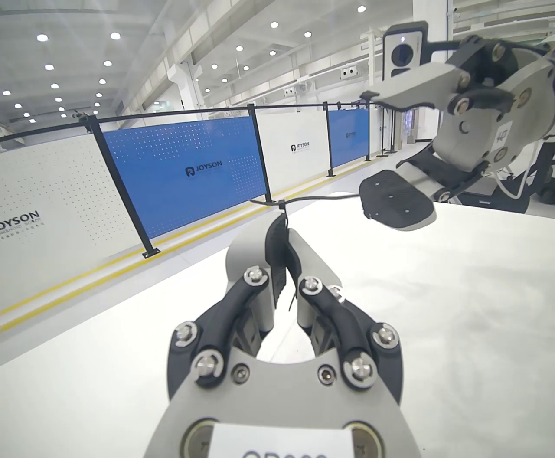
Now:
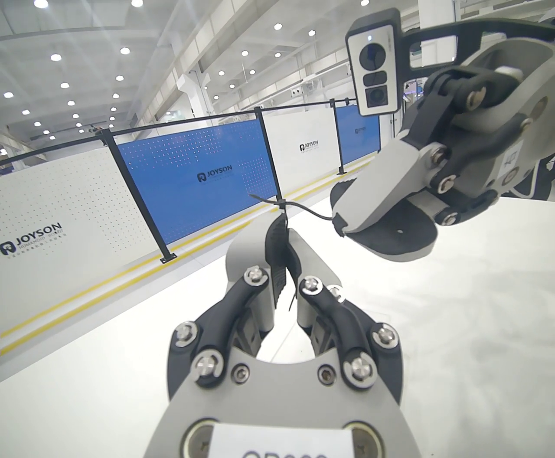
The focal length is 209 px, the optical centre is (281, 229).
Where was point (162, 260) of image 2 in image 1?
[144, 255]
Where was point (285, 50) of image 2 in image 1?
[281, 49]
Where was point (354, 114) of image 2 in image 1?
[345, 118]
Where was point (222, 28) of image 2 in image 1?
[218, 21]
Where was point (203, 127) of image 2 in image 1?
[193, 120]
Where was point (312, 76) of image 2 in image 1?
[306, 77]
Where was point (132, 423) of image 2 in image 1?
[126, 419]
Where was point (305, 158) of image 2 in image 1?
[295, 159]
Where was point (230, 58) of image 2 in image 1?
[224, 52]
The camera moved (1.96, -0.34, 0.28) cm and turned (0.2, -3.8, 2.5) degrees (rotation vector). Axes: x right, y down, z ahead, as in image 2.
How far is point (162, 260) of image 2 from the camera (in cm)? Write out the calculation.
Match in image 1: (144, 255)
Lens distortion: small
Corrected for the turn = (144, 255) rotated by (-0.2, 3.8, -2.5) degrees = (164, 260)
Shift in x = 164 − 162 = 2 px, too small to triangulate
Depth ≈ 193.0 cm
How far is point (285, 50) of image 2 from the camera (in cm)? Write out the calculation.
Match in image 1: (281, 49)
Lens distortion: too large to triangulate
Depth ≈ 483.6 cm
